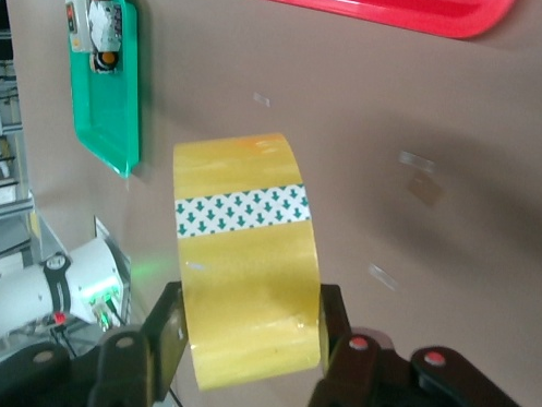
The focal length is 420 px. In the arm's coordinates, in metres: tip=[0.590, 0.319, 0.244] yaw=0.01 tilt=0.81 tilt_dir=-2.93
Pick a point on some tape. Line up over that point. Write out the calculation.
Tape: at (247, 251)
Where the gripper would land: (277, 294)
Gap right in the image ≈ -0.014 m
Gap up in the image ≈ 0.016 m
Image right, in the arm's axes = (cos(yaw), sin(yaw)) = (cos(0.01), sin(0.01)) = (1.000, 0.010)
Image up, in the arm's axes = (-sin(yaw), cos(yaw)) = (-0.010, 1.000)
Move = gap right * image right + gap up * image up = -0.014 * (1.000, 0.010) + 0.016 * (-0.010, 1.000) = (-0.014, 0.016) m
Target = tip + move = (0.590, 0.319) + (-0.014, 0.016) = (0.576, 0.335) m
Distance to move = sqrt((-0.014)^2 + 0.016^2) = 0.021 m
Lined up before moving (within 0.02 m)? 0.021 >= 0.02, so no
